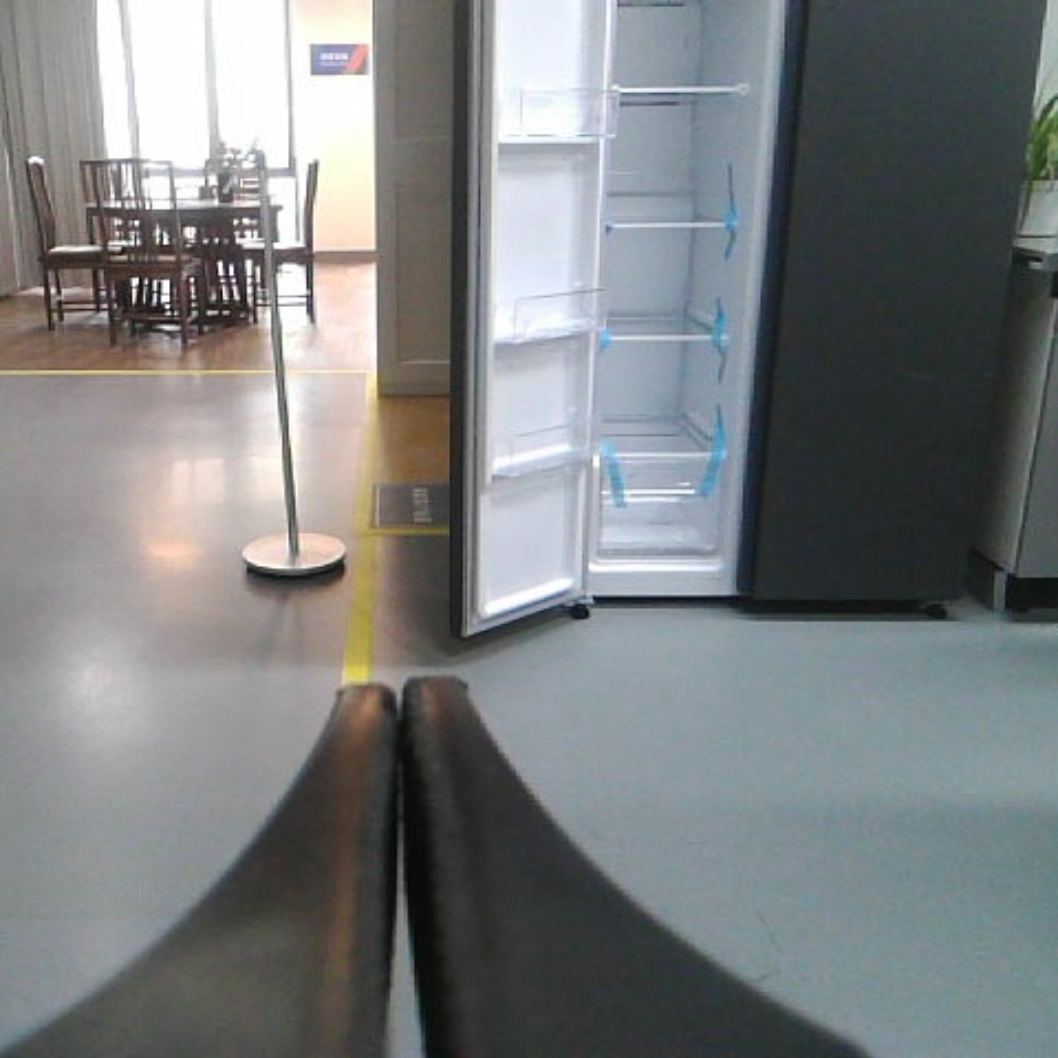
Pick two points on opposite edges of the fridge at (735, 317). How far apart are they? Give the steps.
Actual size: about 113.2 cm
Edges: (452, 317), (997, 317)
Size in the image = 997 - 452 = 545 px
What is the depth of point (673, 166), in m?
2.68
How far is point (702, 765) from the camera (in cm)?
182.8
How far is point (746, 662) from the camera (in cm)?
220.9
